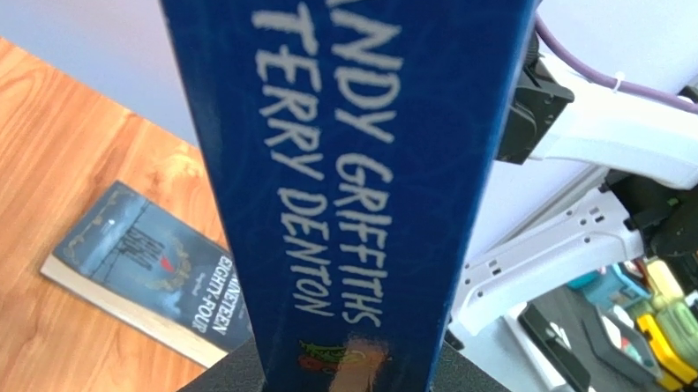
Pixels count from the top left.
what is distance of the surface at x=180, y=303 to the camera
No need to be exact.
roughly 21 inches
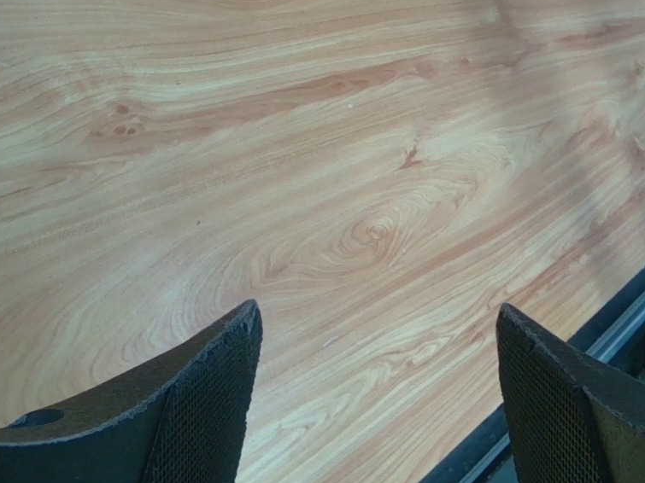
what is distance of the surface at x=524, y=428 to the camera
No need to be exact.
roughly 4 inches
